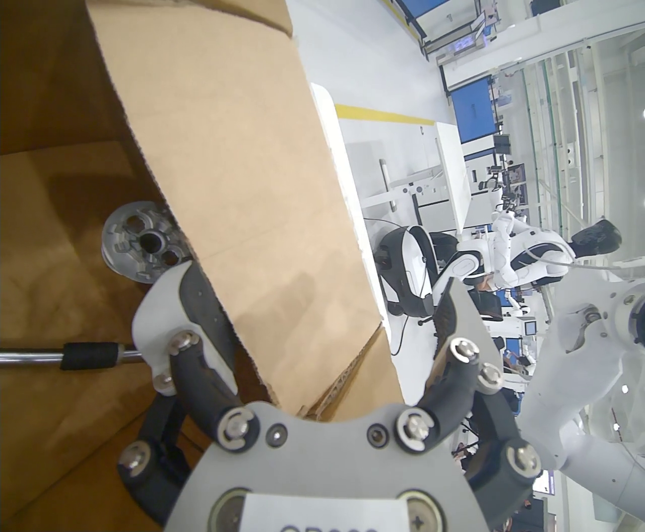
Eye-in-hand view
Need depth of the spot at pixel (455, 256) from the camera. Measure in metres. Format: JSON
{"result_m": 1.785}

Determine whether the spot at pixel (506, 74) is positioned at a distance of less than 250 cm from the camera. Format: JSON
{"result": false}

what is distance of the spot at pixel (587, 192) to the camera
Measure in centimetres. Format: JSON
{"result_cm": 601.8}

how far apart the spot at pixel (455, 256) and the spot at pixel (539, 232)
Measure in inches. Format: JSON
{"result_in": 20.6}

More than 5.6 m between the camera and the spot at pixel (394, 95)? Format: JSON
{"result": false}

